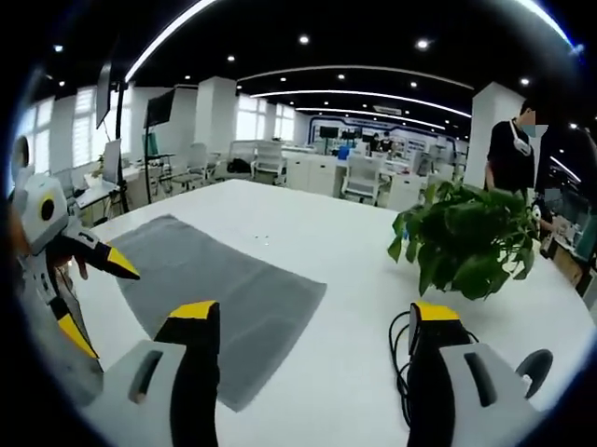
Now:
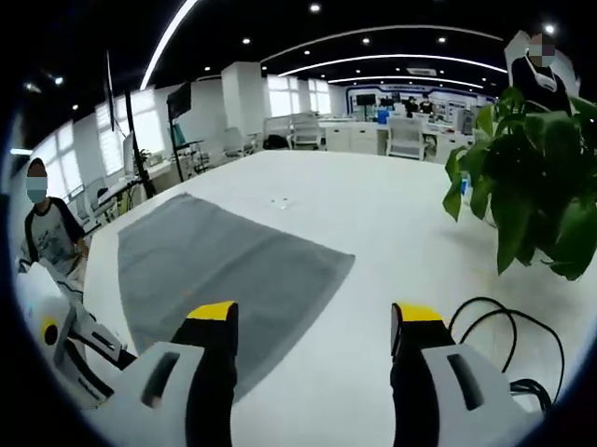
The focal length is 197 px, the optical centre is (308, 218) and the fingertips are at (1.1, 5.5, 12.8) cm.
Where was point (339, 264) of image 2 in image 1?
[315, 291]
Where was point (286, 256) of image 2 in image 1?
[277, 284]
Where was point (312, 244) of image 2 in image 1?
[293, 275]
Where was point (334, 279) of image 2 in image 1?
[312, 304]
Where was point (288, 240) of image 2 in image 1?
[275, 272]
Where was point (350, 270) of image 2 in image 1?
[323, 296]
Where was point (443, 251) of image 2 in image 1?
[388, 284]
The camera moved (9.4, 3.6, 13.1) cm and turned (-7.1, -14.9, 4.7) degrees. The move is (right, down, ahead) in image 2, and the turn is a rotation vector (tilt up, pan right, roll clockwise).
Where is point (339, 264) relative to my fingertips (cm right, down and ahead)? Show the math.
Same point in image 1: (315, 291)
Lens distortion: small
With the camera's turn undone = (315, 291) rotated by (7.1, 14.9, -4.7) degrees = (372, 264)
Disparity in x = 372 - 339 = 33 px
Pixels from centre = 372 - 308 = 64 px
Depth = (focal length · move right - pixels from centre · move ahead) / disparity = (197 · 9.4 - 64 · 13.1) / 33 = (1851.8 - 838.4) / 33 = 1013.4 / 33 = 30.7 cm
Right of the camera ≈ 5.0 cm
Down from the camera ≈ 7.4 cm
From the fingertips = (right, down, depth) - fingertips = (5.0, 7.4, 30.7) - (1.1, 5.5, 12.8) = (3.9, 1.9, 17.9) cm
Would the fingertips close on that exact spot? no
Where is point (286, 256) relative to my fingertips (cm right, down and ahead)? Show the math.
Same point in image 1: (277, 284)
Lens distortion: small
With the camera's turn undone = (277, 284) rotated by (7.1, 14.9, -4.7) degrees = (333, 258)
Disparity in x = 333 - 286 = 47 px
Pixels from centre = 333 - 308 = 25 px
Depth = (focal length · move right - pixels from centre · move ahead) / disparity = (197 · 9.4 - 25 · 13.1) / 47 = (1851.8 - 327.5) / 47 = 1524.3 / 47 = 32.4 cm
Right of the camera ≈ -3.5 cm
Down from the camera ≈ 6.4 cm
From the fingertips = (right, down, depth) - fingertips = (-3.5, 6.4, 32.4) - (1.1, 5.5, 12.8) = (-4.6, 0.9, 19.6) cm
Would the fingertips close on that exact spot? no
